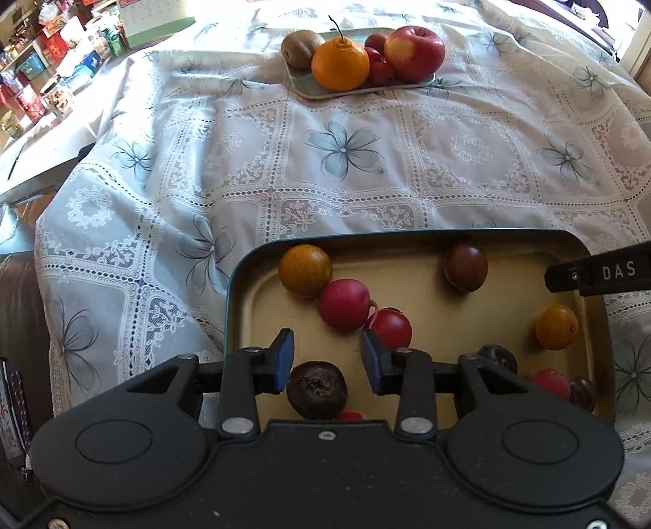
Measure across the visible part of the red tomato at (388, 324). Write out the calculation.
True size ≈ 3.3 cm
Endpoints: (373, 312), (410, 342)
Size in pixels = sqrt((410 - 373)^2 + (342 - 312)^2) = 48 px
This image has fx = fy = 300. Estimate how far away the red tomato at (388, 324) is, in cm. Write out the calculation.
Distance from the camera = focal length * true size / size in pixels = 300 * 3.3 / 48 = 20.6 cm
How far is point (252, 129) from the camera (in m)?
0.296
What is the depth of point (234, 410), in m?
0.066
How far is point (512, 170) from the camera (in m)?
0.264
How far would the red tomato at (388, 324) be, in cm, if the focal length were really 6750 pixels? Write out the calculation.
Distance from the camera = focal length * true size / size in pixels = 6750 * 3.3 / 48 = 464.1 cm
